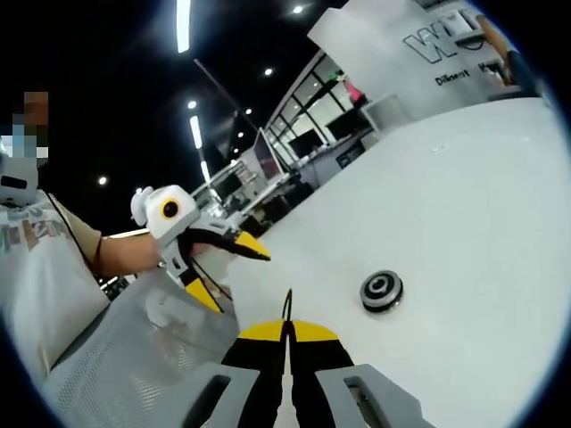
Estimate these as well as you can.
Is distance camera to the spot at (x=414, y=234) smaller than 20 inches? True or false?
true
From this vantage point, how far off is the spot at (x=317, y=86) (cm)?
291.4 centimetres
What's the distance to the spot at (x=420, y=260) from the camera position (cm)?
16.5 centimetres
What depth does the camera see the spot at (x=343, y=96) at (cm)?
273.6 centimetres
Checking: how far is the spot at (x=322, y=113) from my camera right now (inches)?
131.5 inches
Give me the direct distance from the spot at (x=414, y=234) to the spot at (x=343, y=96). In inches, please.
140.8 inches
